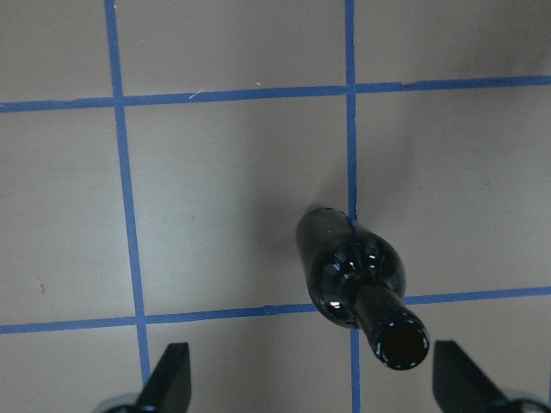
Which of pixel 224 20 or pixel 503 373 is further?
pixel 503 373

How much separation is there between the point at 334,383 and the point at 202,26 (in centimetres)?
42.2

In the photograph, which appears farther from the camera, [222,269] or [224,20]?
[222,269]

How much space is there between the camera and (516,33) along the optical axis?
0.418m

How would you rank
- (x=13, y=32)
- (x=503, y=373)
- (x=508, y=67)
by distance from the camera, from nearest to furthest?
1. (x=13, y=32)
2. (x=508, y=67)
3. (x=503, y=373)

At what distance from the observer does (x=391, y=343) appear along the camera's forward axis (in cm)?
20.2

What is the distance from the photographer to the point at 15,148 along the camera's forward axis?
0.413 metres

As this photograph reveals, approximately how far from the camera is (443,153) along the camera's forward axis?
0.434 meters

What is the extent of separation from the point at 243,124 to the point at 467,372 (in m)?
0.342

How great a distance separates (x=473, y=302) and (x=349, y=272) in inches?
10.53

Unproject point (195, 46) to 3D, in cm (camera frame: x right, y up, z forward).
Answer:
(-8.5, 16.2, 40.6)

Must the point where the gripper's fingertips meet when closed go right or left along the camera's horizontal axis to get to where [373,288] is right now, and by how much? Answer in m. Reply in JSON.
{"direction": "right", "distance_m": 0.047}

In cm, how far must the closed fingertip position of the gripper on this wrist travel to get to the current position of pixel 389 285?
13.0

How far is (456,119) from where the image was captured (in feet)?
1.408

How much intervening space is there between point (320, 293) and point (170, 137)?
0.787 ft

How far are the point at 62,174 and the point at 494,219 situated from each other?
475 mm

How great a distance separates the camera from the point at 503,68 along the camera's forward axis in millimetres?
423

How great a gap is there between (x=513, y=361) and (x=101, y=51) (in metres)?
0.580

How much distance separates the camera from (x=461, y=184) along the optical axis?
440 millimetres

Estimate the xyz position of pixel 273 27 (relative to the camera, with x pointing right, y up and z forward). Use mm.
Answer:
(-6, 182, 406)

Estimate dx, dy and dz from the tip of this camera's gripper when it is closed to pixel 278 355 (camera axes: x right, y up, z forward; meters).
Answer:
(-0.013, -0.115, 0.301)

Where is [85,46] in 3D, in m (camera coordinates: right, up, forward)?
(-0.196, 0.161, 0.401)

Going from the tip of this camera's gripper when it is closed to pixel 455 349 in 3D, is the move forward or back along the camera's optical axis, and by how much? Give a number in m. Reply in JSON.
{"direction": "back", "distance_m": 0.025}

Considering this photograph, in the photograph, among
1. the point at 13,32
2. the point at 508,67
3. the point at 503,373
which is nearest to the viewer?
the point at 13,32

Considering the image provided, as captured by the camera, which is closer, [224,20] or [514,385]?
[224,20]

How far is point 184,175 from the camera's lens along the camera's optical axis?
0.425 metres

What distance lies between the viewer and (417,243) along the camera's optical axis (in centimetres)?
44.8
